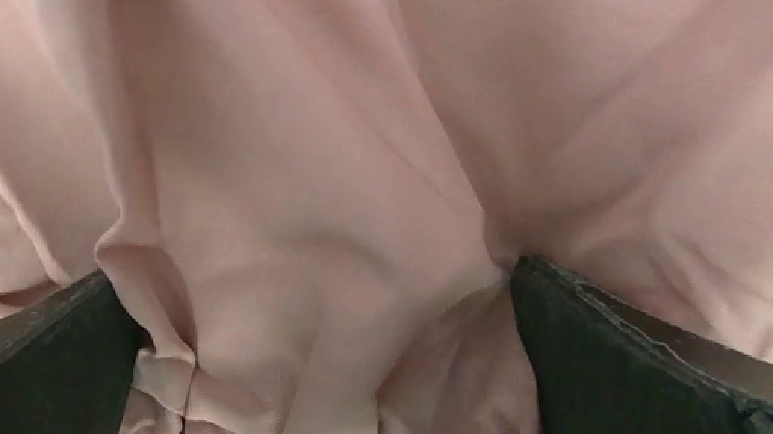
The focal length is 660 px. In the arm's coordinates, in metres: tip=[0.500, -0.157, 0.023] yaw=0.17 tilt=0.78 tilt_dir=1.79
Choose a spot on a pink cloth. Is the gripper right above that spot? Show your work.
Pink cloth: at (279, 71)
Where the gripper would land: (328, 269)
Gap right in the image ≈ -0.008 m
Gap up in the image ≈ 0.043 m
Image right, in the arm's axes = (cos(yaw), sin(yaw)) = (cos(0.17), sin(0.17)) = (0.986, 0.169)
Image up, in the arm's axes = (-sin(yaw), cos(yaw)) = (-0.169, 0.986)
Move = gap right * image right + gap up * image up = -0.008 * (0.986, 0.169) + 0.043 * (-0.169, 0.986) = (-0.015, 0.041) m
New position = tip + move = (0.500, -0.157) + (-0.015, 0.041) = (0.485, -0.116) m
Length of the move = sqrt((-0.015)^2 + 0.041^2) = 0.044 m
Lined up (within 0.02 m)? 0.044 >= 0.02, so no
